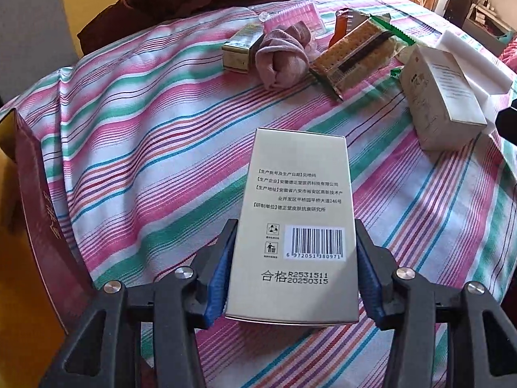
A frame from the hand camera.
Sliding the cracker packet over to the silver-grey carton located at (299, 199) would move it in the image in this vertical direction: down.
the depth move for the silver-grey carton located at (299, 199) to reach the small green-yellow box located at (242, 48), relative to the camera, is farther
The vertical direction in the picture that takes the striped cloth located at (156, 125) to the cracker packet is up.
